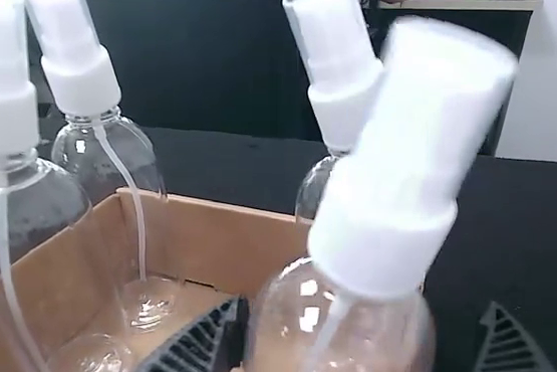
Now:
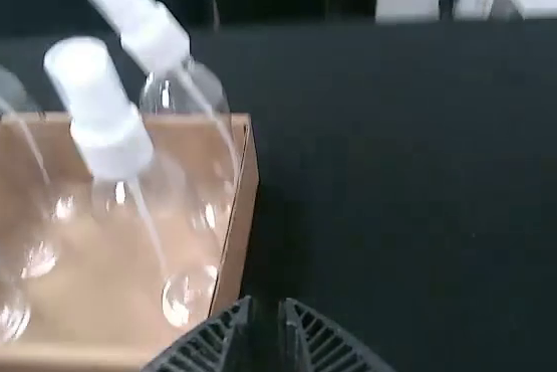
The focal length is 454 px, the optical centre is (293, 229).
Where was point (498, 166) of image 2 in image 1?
out of view
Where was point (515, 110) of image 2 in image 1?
out of view
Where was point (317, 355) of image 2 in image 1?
on the gripper
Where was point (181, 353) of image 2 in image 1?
on the gripper
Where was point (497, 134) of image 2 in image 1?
out of view
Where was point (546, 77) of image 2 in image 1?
out of view
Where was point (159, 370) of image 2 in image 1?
on the gripper
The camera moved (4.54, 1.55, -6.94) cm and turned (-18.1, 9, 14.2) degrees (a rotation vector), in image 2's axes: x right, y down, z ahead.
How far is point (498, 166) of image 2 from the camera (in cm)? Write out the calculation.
In image 1: out of view, so can't triangulate
Estimated depth ≈ 30.6 cm
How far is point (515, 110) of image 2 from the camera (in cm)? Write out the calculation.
In image 1: out of view, so can't triangulate
Estimated depth ≈ 33.3 cm
